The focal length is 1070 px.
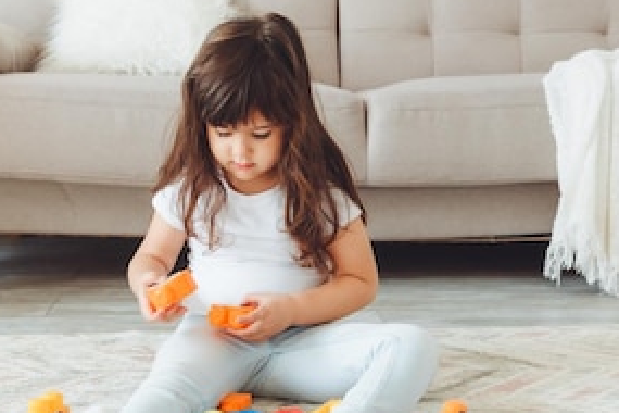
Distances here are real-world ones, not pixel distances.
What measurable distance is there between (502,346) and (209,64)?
30.2 inches

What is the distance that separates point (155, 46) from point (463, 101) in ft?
2.42

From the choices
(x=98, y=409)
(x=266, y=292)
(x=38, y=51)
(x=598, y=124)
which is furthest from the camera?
(x=38, y=51)

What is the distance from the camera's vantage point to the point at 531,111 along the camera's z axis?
2.27 metres

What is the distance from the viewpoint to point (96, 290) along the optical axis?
234 centimetres

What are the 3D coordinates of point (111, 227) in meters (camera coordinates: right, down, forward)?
(-0.44, 0.05, 2.35)

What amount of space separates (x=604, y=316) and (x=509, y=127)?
0.44 meters

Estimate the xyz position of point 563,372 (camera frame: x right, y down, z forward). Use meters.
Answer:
(0.39, 0.25, 1.64)

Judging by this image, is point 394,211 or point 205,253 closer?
point 205,253

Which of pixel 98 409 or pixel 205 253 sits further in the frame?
pixel 205 253

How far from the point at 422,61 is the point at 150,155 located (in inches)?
35.3

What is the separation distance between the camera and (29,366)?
166cm

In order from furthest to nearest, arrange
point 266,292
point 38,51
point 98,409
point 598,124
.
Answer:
point 38,51, point 598,124, point 266,292, point 98,409

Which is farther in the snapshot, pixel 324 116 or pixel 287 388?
pixel 324 116

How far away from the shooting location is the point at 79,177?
89.3 inches

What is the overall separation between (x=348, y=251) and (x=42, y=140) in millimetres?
1028

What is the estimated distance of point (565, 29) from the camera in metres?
2.85

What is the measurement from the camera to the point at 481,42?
2.83 m

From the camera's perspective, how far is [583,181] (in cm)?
222

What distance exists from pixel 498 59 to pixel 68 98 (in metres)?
1.15

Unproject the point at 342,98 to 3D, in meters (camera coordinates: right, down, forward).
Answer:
(0.07, -0.22, 2.27)

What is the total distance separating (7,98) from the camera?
225cm

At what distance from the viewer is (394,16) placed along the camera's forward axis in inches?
112
